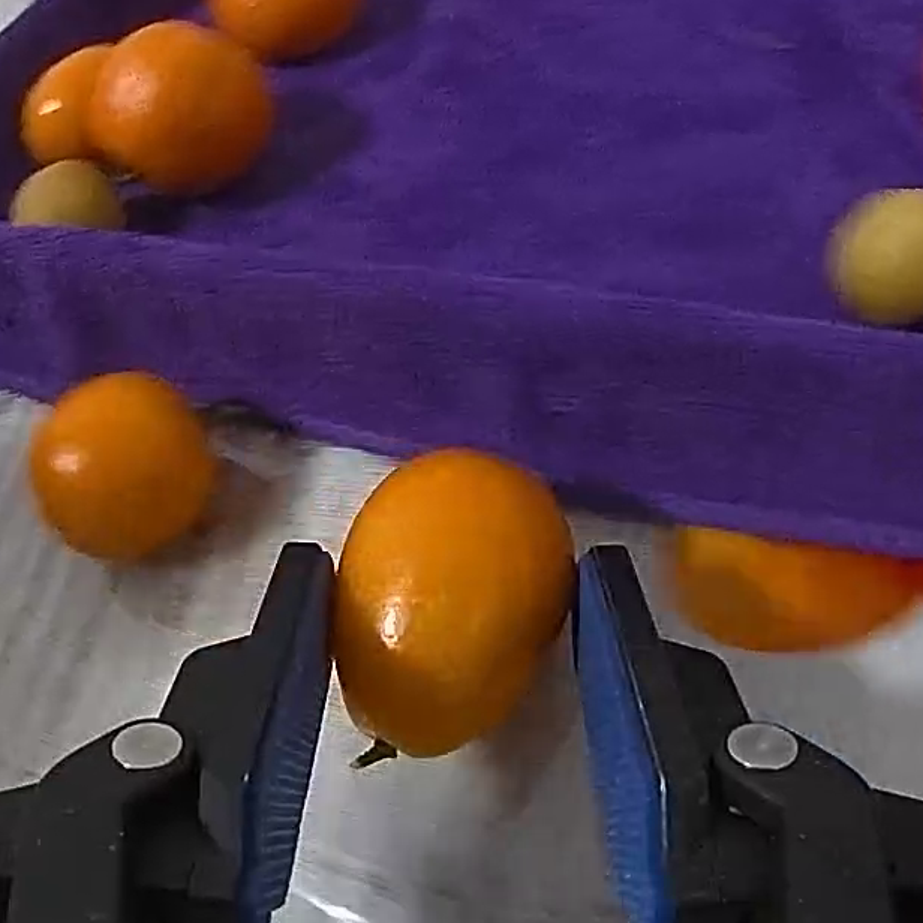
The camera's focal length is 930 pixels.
**Question:** Which direction, right or left in the image, do you nudge the oval orange at column 451, row 604 to move it nearer the round orange at column 123, row 463?
**Answer:** left

**Question:** If the oval orange at column 451, row 604 rolls and bumps the yellow-green fruit at column 66, row 195, does the yellow-green fruit at column 66, row 195 get pushed left or right as the camera sees it?
**Answer:** left

**Question:** Would a line sliding down from the top of the photo reach the yellow-green fruit at column 66, row 195 before the oval orange at column 451, row 604?
**Answer:** yes

**Question:** In a top-to-bottom list of what's in the photo, would the oval orange at column 451, row 604 be placed ahead of the yellow-green fruit at column 66, row 195?
**Answer:** no

